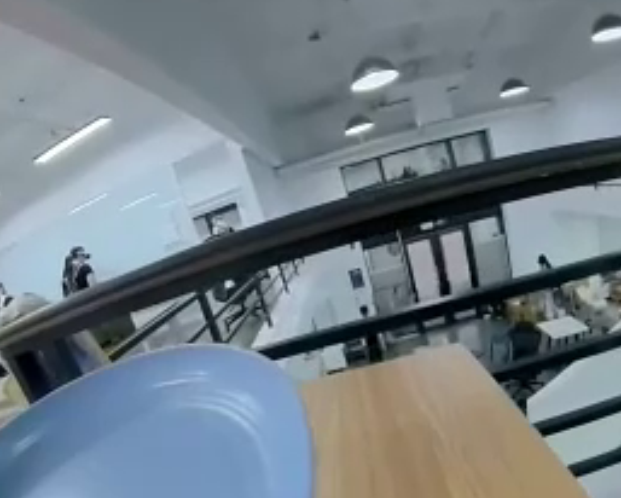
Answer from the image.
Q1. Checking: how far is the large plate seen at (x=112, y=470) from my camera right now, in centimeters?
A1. 15.1

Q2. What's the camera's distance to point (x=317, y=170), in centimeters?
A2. 656.1

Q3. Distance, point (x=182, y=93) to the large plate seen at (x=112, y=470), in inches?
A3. 114.0

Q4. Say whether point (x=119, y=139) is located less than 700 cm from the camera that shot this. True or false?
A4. True.

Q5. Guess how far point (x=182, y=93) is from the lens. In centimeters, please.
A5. 261.2

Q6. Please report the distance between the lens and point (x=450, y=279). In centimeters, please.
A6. 675.1

